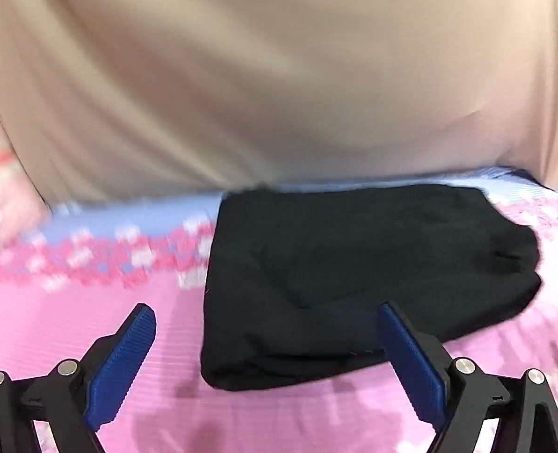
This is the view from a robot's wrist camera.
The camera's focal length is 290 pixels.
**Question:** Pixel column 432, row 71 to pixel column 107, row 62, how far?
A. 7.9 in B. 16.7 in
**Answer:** B. 16.7 in

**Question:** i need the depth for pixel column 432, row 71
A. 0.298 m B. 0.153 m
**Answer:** A. 0.298 m

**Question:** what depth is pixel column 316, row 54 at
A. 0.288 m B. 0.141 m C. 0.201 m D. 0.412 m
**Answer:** A. 0.288 m

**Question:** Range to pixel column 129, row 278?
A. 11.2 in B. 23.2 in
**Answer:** A. 11.2 in

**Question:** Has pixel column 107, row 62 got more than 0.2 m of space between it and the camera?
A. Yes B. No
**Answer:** A. Yes

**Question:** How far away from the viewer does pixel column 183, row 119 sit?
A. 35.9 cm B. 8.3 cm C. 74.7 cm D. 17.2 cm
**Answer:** A. 35.9 cm

